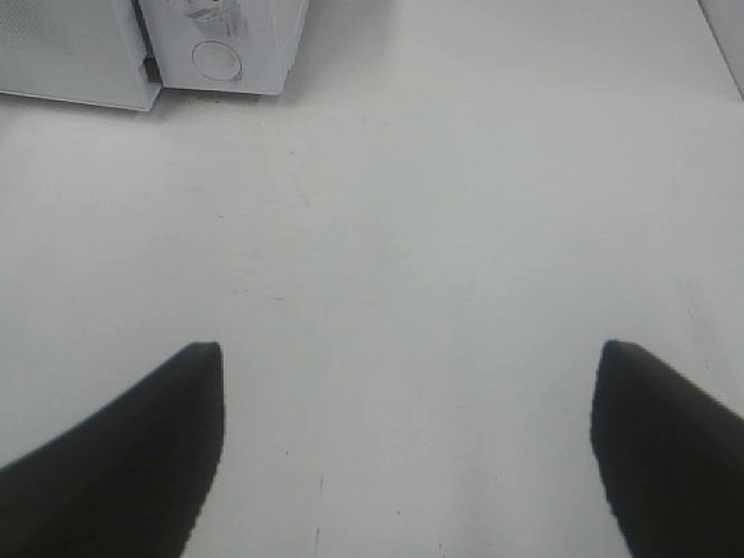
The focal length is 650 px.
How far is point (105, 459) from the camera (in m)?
0.08
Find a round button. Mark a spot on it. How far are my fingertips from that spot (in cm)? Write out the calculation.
Where the fingertips would meet: at (413, 388), depth ≈ 12.0 cm
Round button: at (216, 60), depth ≈ 49.1 cm
Forward = object depth − fingertip depth = 49.1 − 12.0 = 37.1 cm
Right of the fingertips ≈ -14.6 cm
Down from the fingertips ≈ -15.0 cm
Straight-line distance = √(forward² + right² + down²) = √(37.1² + (-14.6)² + (-15.0)²) = 42.6 cm
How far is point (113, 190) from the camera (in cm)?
46.5
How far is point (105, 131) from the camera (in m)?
0.50
